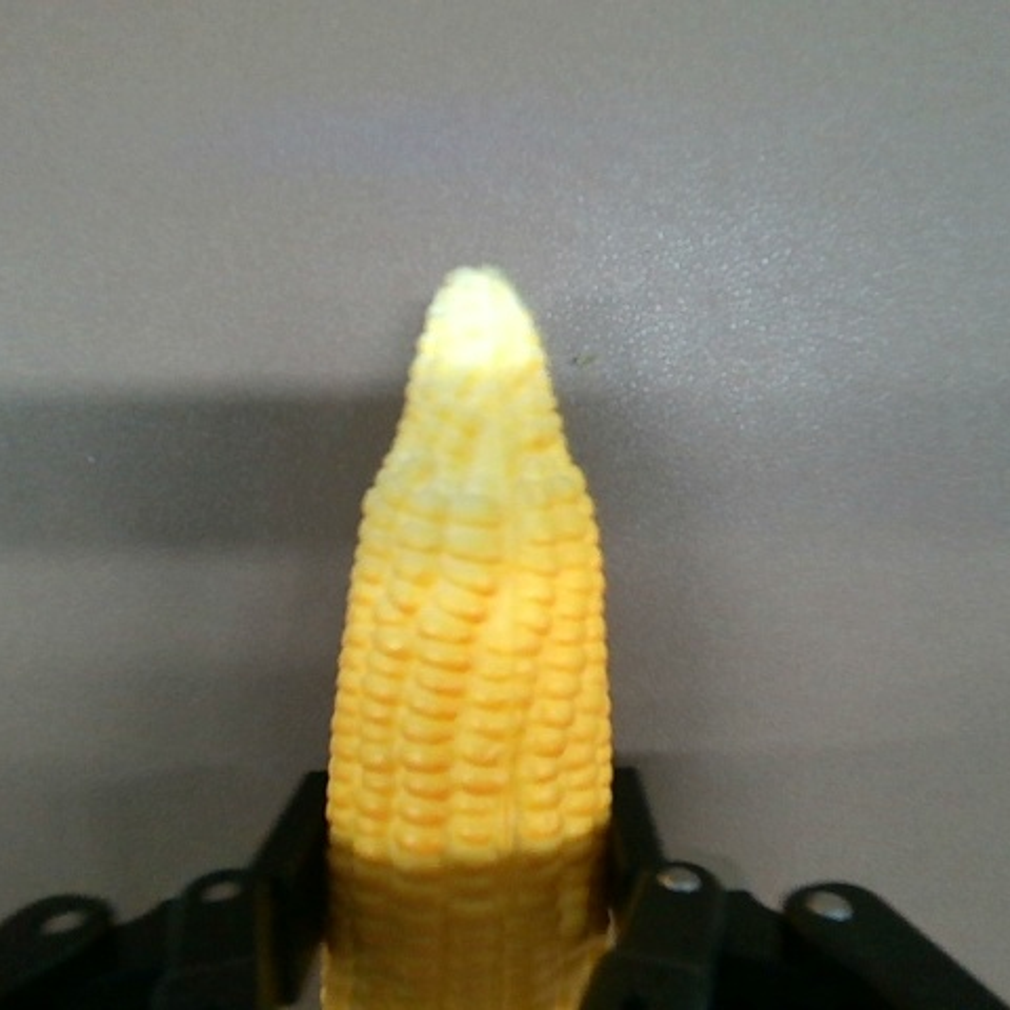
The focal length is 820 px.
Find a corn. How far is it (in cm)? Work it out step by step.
Location: (468, 809)
Edge pixels: (343, 637), (604, 645)
Span in the image = √((604 − 343)² + (645 − 637)²) = 261 px
Actual span ≈ 4.2 cm
Depth = focal length × actual span / span in the image = 820 × 4.2 / 261 = 13.2 cm
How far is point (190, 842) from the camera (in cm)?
15.3
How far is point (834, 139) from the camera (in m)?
0.14
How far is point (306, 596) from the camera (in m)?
0.15
